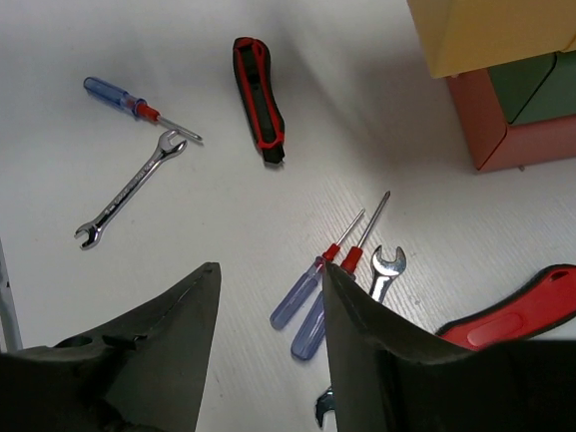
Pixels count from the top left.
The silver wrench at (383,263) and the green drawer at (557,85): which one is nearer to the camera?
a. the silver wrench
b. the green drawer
b
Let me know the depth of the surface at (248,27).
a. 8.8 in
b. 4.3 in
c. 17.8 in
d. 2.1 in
c
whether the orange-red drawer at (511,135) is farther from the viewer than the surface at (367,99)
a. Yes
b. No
b
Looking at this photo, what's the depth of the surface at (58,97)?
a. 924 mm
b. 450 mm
b
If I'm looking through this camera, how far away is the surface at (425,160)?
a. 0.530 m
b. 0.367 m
b
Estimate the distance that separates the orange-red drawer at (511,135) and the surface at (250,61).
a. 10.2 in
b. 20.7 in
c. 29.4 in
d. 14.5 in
a
